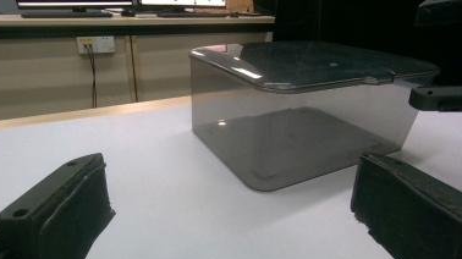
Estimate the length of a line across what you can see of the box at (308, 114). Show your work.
Physical span ≈ 25.2 cm
Opposite edges: (192, 118), (415, 111)
Span in pixels = √((415 − 192)² + (118 − 111)²) = 223 px
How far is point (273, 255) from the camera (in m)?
0.187
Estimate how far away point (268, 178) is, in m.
0.239
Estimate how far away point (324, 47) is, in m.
0.350
